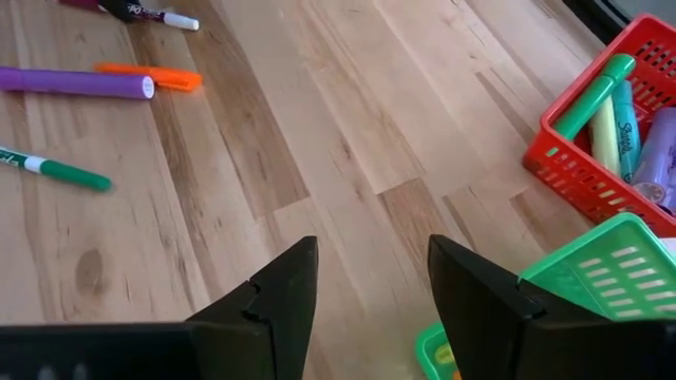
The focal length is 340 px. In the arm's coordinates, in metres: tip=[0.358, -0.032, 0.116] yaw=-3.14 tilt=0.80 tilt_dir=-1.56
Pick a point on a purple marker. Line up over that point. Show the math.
Purple marker: pixel (40, 80)
Going straight down, the gripper lands at: (363, 300)
Gap right in the picture ~ -0.247 m
Gap up in the picture ~ 0.156 m
Picture right, in the arm's axes = (cos(yaw), sin(yaw)) = (cos(-3.14), sin(-3.14)) = (-1.000, -0.002)
Picture up, in the arm's axes = (-sin(yaw), cos(yaw)) = (0.002, -1.000)
Move = gap right * picture right + gap up * picture up = -0.247 * (-1.000, -0.002) + 0.156 * (0.002, -1.000) = (0.247, -0.156) m
Goal = tip + move = (0.358, -0.032) + (0.247, -0.156) = (0.605, -0.188) m
Length of the move = sqrt(0.247**2 + (-0.156)**2) = 0.292 m
Lined up before moving (within 0.02 m)? 0.292 >= 0.02, so no
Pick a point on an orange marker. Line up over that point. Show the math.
Orange marker: pixel (172, 78)
Going straight down, the gripper lands at: (363, 300)
Gap right in the picture ~ -0.152 m
Gap up in the picture ~ 0.168 m
Picture right, in the arm's axes = (cos(yaw), sin(yaw)) = (cos(-3.14), sin(-3.14)) = (-1.000, -0.002)
Picture up, in the arm's axes = (-sin(yaw), cos(yaw)) = (0.002, -1.000)
Move = gap right * picture right + gap up * picture up = -0.152 * (-1.000, -0.002) + 0.168 * (0.002, -1.000) = (0.152, -0.168) m
Goal = tip + move = (0.358, -0.032) + (0.152, -0.168) = (0.510, -0.200) m
Length of the move = sqrt(0.152**2 + (-0.168)**2) = 0.227 m
Lined up before moving (within 0.02 m)? 0.227 >= 0.02, so no
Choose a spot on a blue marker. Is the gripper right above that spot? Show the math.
Blue marker: pixel (625, 114)
Going straight down, the gripper lands at: (363, 300)
Gap right in the picture ~ 0.210 m
Gap up in the picture ~ 0.141 m
Picture right, in the arm's axes = (cos(yaw), sin(yaw)) = (cos(-3.14), sin(-3.14)) = (-1.000, -0.002)
Picture up, in the arm's axes = (-sin(yaw), cos(yaw)) = (0.002, -1.000)
Move = gap right * picture right + gap up * picture up = 0.210 * (-1.000, -0.002) + 0.141 * (0.002, -1.000) = (-0.210, -0.141) m
Goal = tip + move = (0.358, -0.032) + (-0.210, -0.141) = (0.148, -0.173) m
Length of the move = sqrt((-0.210)**2 + (-0.141)**2) = 0.253 m
Lined up (within 0.02 m)? 0.253 >= 0.02, so no
